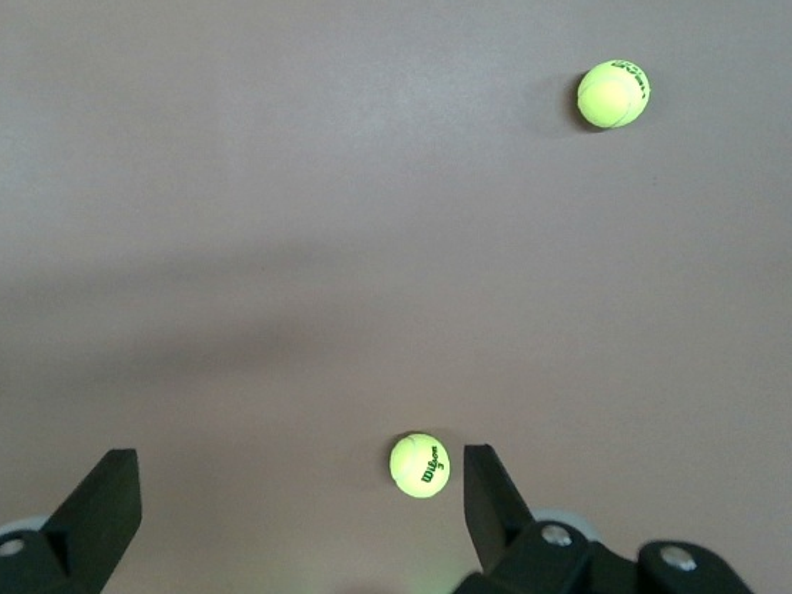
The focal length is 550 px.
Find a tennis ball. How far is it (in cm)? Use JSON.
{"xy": [612, 93], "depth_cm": 54.1}
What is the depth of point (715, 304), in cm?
63.3
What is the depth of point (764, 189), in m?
0.610
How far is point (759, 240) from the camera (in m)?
0.620
